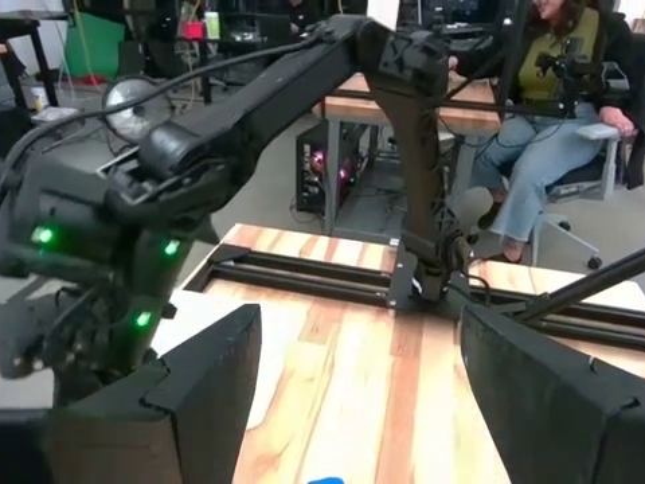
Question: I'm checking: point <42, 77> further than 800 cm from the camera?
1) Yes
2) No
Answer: 2) No

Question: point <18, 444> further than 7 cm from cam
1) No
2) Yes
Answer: 1) No

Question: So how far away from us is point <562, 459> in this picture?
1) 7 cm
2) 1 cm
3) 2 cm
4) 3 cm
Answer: 1) 7 cm

